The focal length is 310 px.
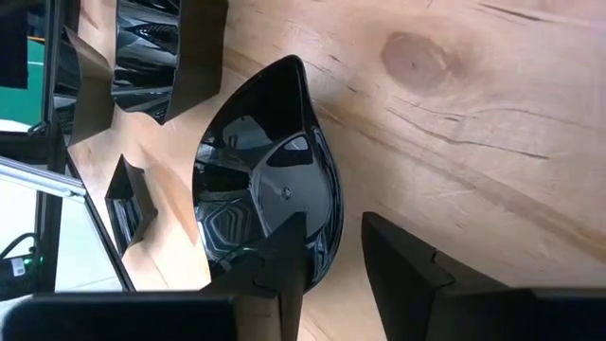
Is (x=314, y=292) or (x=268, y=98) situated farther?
(x=314, y=292)

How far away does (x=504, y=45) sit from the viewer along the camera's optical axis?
0.278 feet

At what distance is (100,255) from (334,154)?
13.54 inches

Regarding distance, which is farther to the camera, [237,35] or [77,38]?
[77,38]

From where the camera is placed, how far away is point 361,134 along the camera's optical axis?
11.6 centimetres

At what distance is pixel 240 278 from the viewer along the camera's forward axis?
0.200ft

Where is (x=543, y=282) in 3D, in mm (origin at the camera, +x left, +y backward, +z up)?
(-62, -81, -30)

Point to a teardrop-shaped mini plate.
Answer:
(265,180)

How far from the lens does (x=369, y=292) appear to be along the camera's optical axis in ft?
0.379

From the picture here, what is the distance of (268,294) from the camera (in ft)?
0.178

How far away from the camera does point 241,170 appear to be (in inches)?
4.73

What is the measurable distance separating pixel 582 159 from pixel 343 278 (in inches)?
3.37

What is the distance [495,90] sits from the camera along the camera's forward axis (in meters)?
0.087

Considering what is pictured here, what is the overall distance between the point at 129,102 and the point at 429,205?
0.597ft

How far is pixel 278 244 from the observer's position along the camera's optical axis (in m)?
0.077

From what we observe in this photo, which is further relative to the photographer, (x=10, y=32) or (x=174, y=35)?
(x=10, y=32)

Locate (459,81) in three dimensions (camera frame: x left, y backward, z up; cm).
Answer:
(-4.6, -9.3, 2.7)

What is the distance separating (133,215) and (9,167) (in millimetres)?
268
